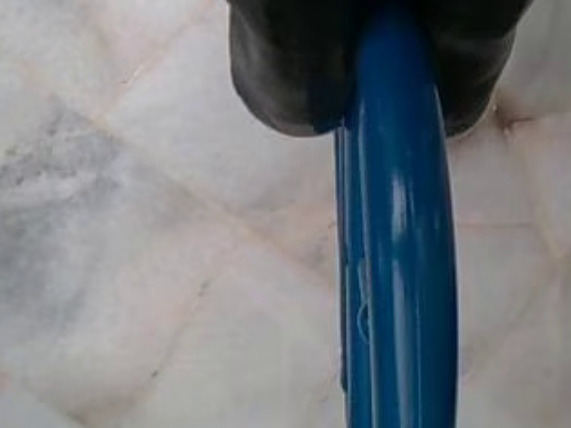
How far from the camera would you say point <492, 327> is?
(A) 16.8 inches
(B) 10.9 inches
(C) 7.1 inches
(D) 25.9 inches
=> D
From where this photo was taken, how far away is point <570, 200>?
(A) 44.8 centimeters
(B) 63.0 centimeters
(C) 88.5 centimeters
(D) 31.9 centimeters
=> B
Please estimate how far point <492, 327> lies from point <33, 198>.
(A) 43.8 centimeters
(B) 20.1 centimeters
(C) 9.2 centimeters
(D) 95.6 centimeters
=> A
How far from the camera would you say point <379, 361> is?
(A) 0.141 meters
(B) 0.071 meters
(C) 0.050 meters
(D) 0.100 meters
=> B
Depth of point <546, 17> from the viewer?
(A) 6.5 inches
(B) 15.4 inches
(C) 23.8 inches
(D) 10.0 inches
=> C
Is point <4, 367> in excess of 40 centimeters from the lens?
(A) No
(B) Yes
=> B
